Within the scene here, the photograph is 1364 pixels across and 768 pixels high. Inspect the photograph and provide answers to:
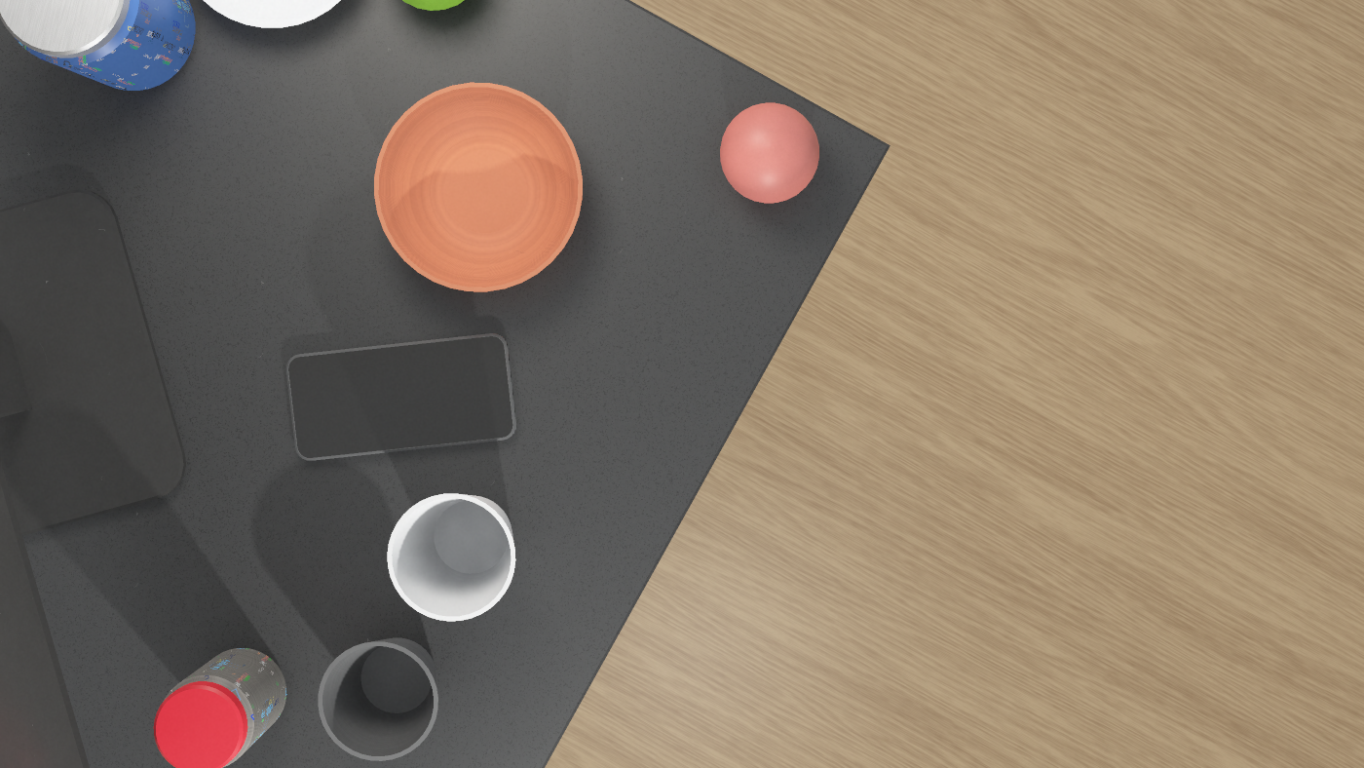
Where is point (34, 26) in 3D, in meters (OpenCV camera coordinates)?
(-0.391, -0.216, 1.037)

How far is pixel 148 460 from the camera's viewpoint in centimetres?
118.5

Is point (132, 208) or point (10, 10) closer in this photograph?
point (10, 10)

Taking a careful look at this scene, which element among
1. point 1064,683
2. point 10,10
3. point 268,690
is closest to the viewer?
point 10,10

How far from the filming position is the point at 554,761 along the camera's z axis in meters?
2.16

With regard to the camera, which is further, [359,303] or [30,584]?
[359,303]

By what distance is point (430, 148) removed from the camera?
3.851 feet

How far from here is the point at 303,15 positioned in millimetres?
1159

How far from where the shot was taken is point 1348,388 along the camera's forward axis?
84.23 inches

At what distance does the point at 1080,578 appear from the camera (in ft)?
7.05

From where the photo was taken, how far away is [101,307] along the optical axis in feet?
3.87

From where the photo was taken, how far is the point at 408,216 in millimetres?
1168

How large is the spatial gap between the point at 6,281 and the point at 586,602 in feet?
1.50

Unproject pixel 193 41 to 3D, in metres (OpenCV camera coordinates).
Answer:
(-0.335, -0.234, 1.176)

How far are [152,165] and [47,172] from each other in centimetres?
7.3

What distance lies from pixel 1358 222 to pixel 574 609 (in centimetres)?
135.4

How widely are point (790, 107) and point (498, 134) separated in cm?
20.1

